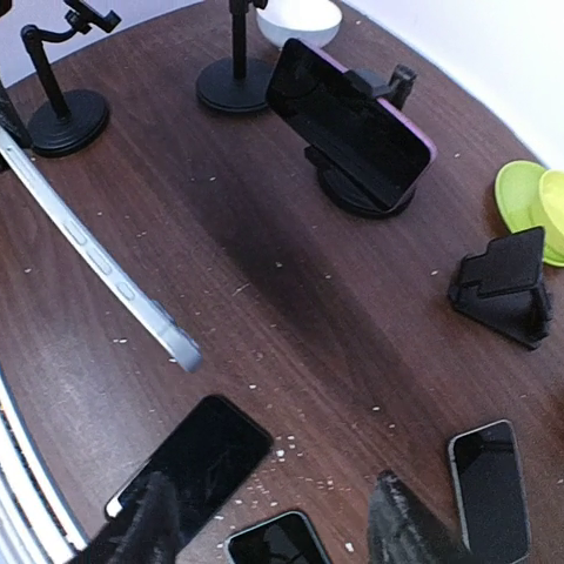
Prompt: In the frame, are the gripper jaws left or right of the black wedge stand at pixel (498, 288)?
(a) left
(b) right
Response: a

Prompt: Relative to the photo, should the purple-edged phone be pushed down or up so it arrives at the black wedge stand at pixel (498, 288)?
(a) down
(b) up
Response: a

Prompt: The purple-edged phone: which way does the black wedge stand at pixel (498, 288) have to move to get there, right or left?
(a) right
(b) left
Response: b

